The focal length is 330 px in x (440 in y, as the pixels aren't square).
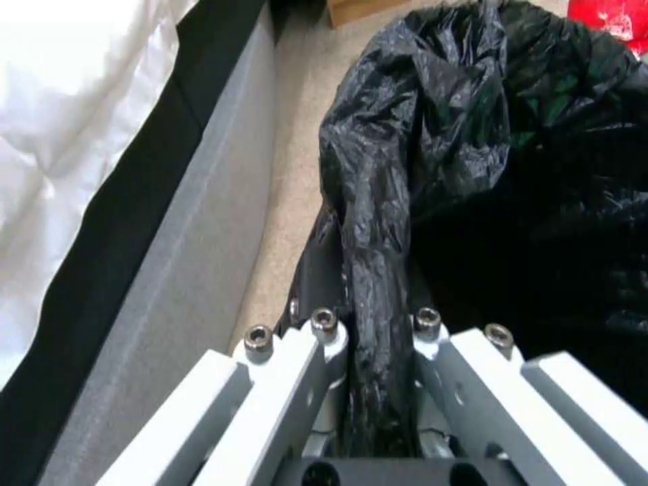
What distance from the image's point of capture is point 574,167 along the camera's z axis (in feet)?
0.536

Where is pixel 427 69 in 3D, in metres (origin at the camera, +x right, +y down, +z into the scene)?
(0.039, -0.049, 0.124)

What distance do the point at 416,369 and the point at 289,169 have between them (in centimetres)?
66.2

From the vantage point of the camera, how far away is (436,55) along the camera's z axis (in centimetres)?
13.0

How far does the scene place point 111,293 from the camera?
1.156ft

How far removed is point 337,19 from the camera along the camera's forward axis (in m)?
1.045

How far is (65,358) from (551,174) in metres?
0.394

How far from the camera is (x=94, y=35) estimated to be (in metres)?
0.285

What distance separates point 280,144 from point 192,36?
307 mm

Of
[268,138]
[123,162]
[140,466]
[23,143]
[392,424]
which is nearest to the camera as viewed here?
[140,466]

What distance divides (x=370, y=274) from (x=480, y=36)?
92mm

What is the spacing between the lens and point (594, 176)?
163mm

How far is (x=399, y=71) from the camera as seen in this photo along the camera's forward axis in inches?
5.00

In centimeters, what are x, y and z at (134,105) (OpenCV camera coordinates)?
(-19.7, -10.8, 34.2)

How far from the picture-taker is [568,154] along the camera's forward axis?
161 millimetres

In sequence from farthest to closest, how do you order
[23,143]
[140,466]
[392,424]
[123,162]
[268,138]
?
[268,138], [123,162], [23,143], [392,424], [140,466]

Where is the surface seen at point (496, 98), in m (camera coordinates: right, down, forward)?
(0.068, -0.043, 0.129)

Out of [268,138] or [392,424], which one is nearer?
[392,424]

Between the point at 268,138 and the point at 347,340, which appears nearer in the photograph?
the point at 347,340

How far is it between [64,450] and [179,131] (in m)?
0.321

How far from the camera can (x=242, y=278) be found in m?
0.559

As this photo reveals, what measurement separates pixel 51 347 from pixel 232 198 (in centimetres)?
29.9

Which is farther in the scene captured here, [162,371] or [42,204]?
[162,371]
